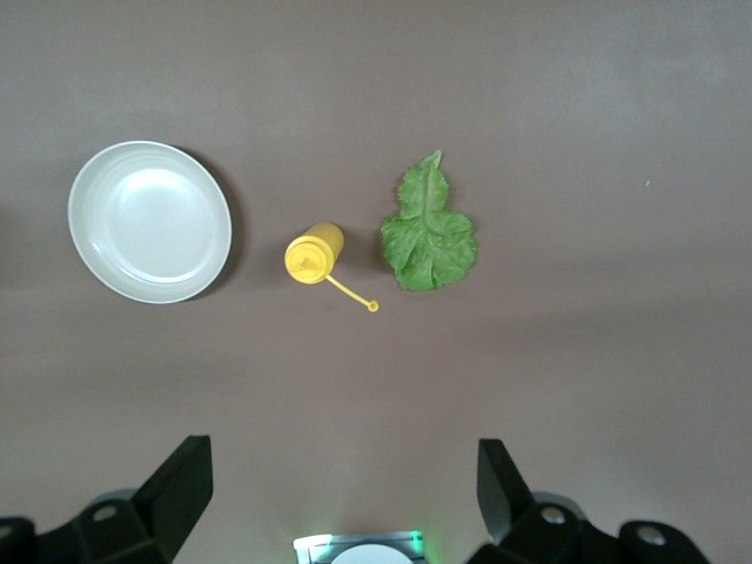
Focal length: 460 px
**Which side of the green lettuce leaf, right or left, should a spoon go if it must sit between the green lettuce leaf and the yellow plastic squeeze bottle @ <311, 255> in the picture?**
Left.

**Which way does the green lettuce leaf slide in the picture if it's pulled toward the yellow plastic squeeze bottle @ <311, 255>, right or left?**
Left.

